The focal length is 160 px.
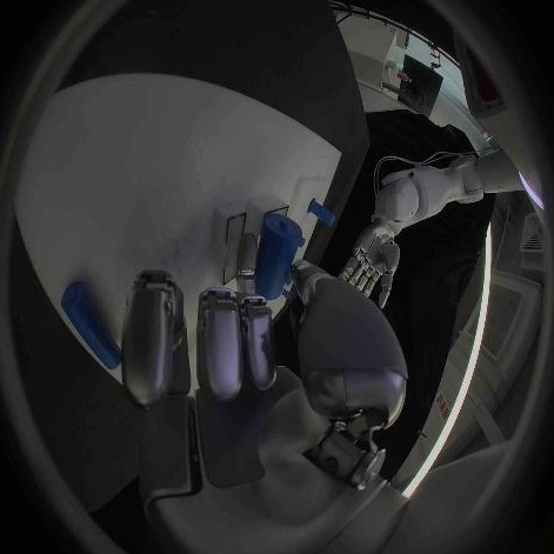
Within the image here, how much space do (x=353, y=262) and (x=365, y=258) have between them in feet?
0.098

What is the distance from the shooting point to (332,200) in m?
0.390

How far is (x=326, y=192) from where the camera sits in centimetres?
30.0

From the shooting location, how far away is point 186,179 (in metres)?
0.075

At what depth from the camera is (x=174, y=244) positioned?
3.46 inches

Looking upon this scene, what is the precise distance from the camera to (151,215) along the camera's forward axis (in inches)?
2.62

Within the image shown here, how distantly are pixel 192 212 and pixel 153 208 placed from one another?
0.085 ft

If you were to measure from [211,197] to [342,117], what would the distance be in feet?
0.811

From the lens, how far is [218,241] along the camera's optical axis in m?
0.117

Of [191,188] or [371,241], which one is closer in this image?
[191,188]

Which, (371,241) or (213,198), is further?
(371,241)

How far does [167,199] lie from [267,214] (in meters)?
0.079

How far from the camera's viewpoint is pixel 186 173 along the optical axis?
73mm

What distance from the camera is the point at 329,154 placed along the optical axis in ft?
0.742

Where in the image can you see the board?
(138, 171)

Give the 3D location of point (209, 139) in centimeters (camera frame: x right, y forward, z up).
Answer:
(-3.9, 7.4, 6.4)

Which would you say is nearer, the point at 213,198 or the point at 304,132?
the point at 213,198

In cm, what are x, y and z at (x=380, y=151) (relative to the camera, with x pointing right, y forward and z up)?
(78.1, 90.1, 75.7)
